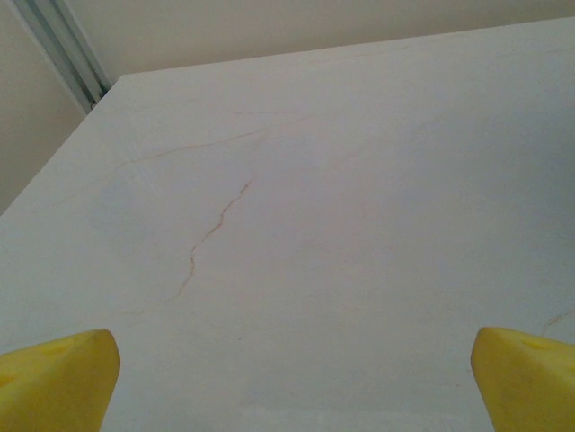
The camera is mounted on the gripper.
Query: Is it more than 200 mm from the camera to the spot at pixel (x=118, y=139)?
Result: Yep
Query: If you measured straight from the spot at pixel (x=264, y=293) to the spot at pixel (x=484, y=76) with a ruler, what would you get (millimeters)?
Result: It's about 272 mm.
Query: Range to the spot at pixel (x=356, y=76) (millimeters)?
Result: Close to 344 mm.
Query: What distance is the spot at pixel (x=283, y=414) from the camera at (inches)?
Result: It's about 6.0 in away.
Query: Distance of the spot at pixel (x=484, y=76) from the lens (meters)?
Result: The spot at pixel (x=484, y=76) sits about 0.306 m away.
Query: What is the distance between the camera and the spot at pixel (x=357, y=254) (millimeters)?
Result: Roughly 203 mm from the viewpoint.
